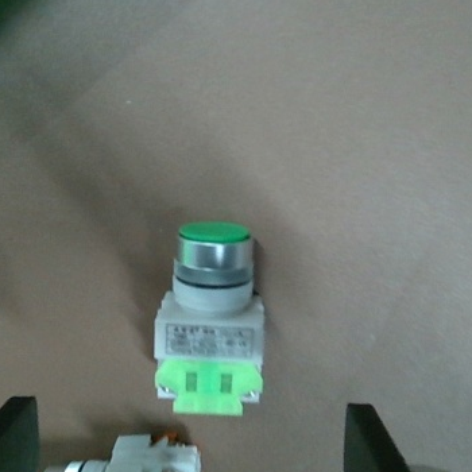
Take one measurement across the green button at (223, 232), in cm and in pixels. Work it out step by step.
Physical span ≈ 2.4 cm
Edge pixels: (180, 232), (248, 232)
Apparent span = 248 - 180 = 68 px
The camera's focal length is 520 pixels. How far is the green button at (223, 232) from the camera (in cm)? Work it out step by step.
Depth = focal length · physical span / apparent span = 520 · 2.4 / 68 = 18.4 cm
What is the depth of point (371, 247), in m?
0.190
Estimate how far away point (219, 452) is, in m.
0.211
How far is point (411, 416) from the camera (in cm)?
20.5
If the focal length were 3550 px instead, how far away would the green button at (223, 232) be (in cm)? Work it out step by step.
Depth = focal length · physical span / apparent span = 3550 · 2.4 / 68 = 125.3 cm
